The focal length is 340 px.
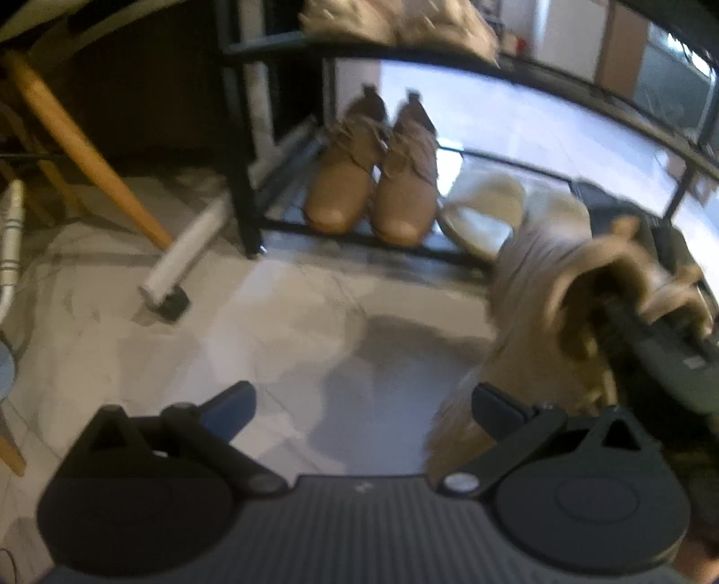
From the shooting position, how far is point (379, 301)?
0.382 m

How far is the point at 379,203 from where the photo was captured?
365 millimetres

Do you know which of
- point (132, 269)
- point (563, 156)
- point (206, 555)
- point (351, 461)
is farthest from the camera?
point (563, 156)

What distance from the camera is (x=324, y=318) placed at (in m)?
0.365

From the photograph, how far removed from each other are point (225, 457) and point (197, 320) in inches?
13.01

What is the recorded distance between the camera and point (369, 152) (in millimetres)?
373

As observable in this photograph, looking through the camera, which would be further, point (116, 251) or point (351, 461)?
point (116, 251)

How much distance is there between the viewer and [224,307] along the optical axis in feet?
1.215

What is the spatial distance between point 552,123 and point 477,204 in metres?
1.034

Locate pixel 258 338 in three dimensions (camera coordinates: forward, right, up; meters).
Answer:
(0.346, -0.109, -0.034)

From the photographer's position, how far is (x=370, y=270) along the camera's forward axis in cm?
41.4

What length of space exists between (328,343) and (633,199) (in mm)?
894

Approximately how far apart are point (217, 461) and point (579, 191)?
1.998ft

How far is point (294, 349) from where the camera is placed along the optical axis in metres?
0.338

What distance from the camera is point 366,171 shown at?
1.237ft

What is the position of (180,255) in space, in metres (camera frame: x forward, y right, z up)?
(0.320, -0.193, 0.055)

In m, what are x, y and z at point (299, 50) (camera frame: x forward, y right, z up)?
(0.214, -0.050, 0.212)

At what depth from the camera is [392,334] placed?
0.354 meters

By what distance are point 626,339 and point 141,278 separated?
1.685 ft

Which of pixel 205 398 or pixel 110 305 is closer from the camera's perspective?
pixel 205 398

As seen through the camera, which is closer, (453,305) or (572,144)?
(453,305)

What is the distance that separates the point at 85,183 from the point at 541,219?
100.0 centimetres

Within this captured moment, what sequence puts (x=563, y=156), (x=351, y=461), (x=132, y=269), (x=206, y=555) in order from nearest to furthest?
(x=206, y=555) < (x=351, y=461) < (x=132, y=269) < (x=563, y=156)
